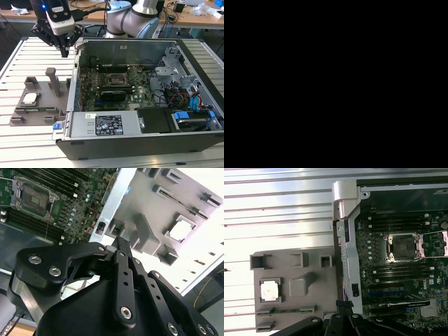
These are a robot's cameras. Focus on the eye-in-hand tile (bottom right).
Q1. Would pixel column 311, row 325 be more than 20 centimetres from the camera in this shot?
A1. No.

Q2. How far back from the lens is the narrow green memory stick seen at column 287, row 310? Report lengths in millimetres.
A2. 359 millimetres.

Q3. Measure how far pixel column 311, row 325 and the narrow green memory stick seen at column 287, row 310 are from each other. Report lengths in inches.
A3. The distance is about 11.7 inches.

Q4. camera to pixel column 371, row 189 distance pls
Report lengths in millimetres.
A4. Looks like 213 millimetres.

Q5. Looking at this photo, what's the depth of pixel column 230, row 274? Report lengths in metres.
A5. Looks like 0.368 metres.

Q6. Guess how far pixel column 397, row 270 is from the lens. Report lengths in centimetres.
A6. It's about 35.8 centimetres away.

